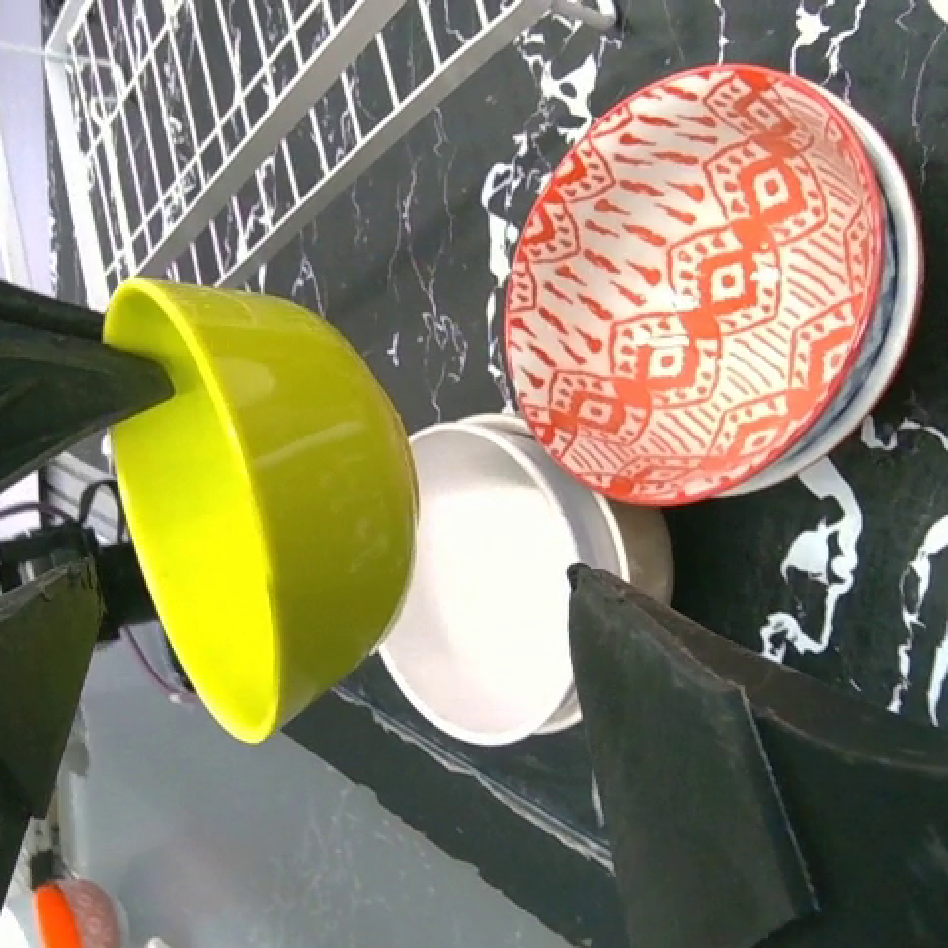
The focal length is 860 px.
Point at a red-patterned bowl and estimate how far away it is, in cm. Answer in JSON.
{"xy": [700, 277], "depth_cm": 27.4}
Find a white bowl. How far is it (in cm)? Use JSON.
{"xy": [500, 595], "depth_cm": 29.1}
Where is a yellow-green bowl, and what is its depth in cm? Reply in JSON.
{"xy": [273, 504], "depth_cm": 16.0}
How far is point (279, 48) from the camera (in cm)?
45.6
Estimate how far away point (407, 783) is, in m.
0.465
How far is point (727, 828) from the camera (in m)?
0.084
